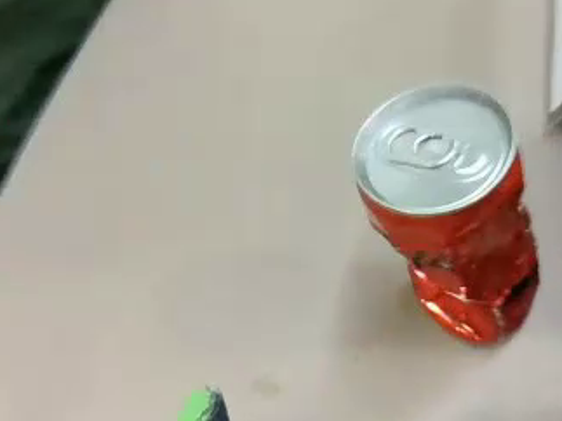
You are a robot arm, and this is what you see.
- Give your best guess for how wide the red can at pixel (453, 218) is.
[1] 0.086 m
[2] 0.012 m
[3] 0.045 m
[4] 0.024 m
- 3
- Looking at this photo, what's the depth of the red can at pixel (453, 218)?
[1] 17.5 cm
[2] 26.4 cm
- 1
